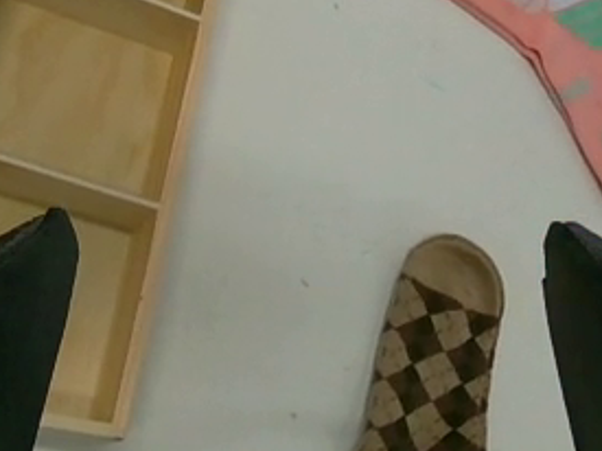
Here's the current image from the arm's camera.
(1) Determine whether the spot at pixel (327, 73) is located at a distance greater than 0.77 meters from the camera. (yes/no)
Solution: no
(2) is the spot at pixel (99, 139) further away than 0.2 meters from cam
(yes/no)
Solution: yes
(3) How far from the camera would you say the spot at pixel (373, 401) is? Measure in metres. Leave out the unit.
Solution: 0.508
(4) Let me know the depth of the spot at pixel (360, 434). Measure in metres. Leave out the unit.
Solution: 0.507
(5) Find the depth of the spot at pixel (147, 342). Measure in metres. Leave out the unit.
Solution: 0.466
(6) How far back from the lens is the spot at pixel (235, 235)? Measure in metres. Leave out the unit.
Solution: 0.503
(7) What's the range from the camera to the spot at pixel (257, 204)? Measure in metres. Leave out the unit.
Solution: 0.514
